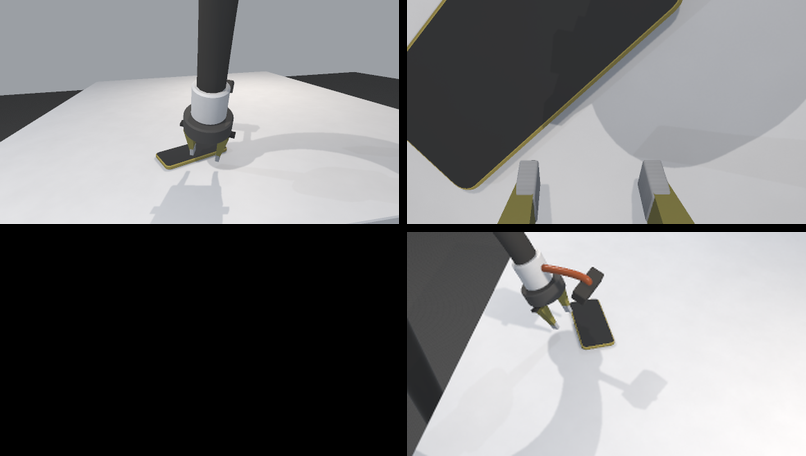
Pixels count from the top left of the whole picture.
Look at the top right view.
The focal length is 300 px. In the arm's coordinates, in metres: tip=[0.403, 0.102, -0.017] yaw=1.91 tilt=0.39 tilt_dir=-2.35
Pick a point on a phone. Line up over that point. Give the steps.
Phone: pixel (524, 40)
Where the gripper would land: (594, 148)
Gap right in the image ≈ -0.031 m
Gap up in the image ≈ 0.052 m
Image right, in the arm's axes = (cos(yaw), sin(yaw)) = (cos(1.91), sin(1.91)) = (-0.333, 0.943)
Image up, in the arm's axes = (-sin(yaw), cos(yaw)) = (-0.943, -0.333)
Move = gap right · image right + gap up · image up = -0.031 · (-0.333, 0.943) + 0.052 · (-0.943, -0.333) = (-0.039, -0.047) m
New position = tip + move = (0.403, 0.102) + (-0.039, -0.047) = (0.364, 0.055) m
Length of the move = √((-0.039)² + (-0.047)²) = 0.061 m
Lined up already (within 0.02 m)? 0.061 ≥ 0.02, so no
